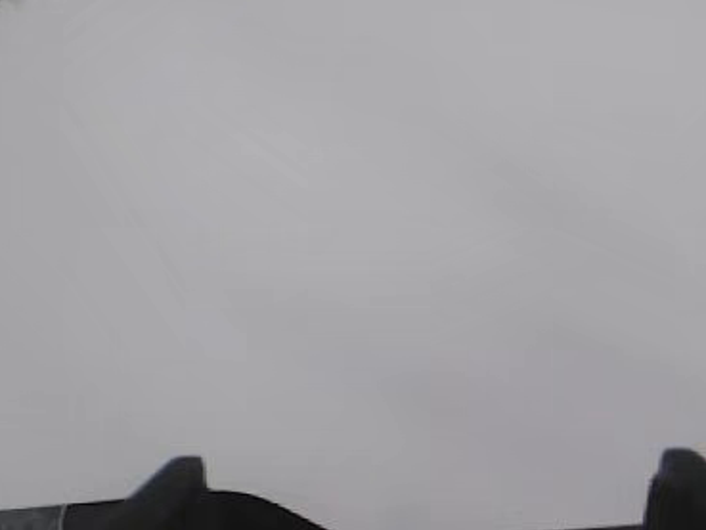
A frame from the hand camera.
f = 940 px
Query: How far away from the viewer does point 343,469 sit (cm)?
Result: Close to 33 centimeters.
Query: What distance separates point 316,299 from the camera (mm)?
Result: Looks like 324 millimeters.
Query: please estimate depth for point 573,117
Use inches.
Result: About 12 inches from the camera.
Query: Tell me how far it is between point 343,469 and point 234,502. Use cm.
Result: Somewhere around 4 centimeters.
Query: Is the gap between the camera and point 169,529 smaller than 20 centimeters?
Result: Yes.
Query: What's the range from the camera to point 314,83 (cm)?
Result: It's roughly 32 centimeters from the lens.
